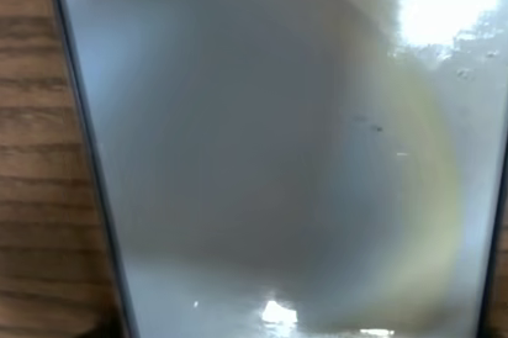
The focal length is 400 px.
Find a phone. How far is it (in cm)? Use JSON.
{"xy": [302, 109], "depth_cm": 7.1}
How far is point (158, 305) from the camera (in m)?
0.086
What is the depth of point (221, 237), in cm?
8.0
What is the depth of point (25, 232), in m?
0.087
